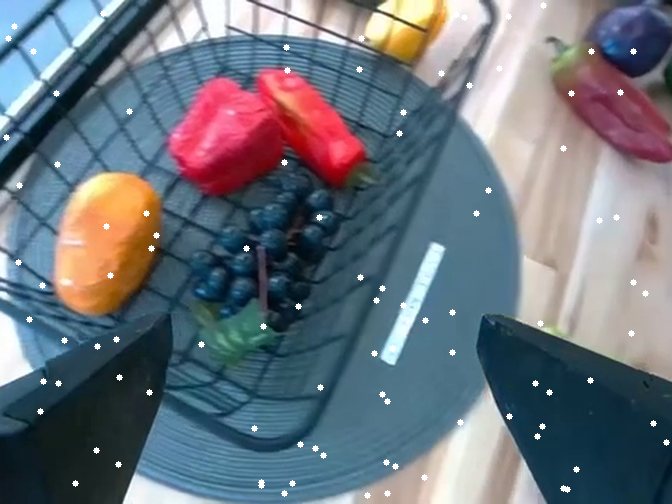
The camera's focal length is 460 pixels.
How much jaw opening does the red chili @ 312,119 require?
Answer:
Around 42 millimetres.
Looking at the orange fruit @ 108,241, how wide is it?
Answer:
Around 58 millimetres.
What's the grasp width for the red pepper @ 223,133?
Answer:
Around 70 millimetres.
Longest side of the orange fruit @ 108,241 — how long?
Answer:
Around 88 millimetres.
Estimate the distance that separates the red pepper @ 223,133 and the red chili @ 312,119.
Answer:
Around 70 millimetres.
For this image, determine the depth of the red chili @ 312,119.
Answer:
Around 329 millimetres.
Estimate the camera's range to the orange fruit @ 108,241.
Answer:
Around 262 millimetres.
